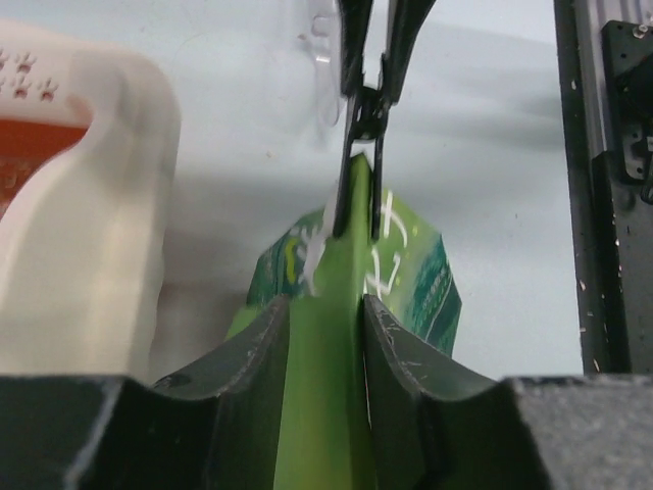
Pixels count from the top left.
**What's the depth to the spot at pixel (164, 355) in cm?**
31cm or so.

**Give me the direct distance from the spot at pixel (616, 27) to the spot at pixel (126, 236). Use cm.**
Just about 54cm.

**Determine whether the spot at pixel (341, 444) is positioned at a distance of less than 30cm from the camera. Answer yes or no.**
yes

**Depth to the spot at pixel (362, 308), please. Use cm.**
I'd estimate 15cm.

**How far does the camera sit from the spot at pixel (342, 205) in cm?**
Looks like 17cm.

**farther from camera: the spot at pixel (495, 201) or the spot at pixel (126, 236)?**
The spot at pixel (495, 201) is more distant.

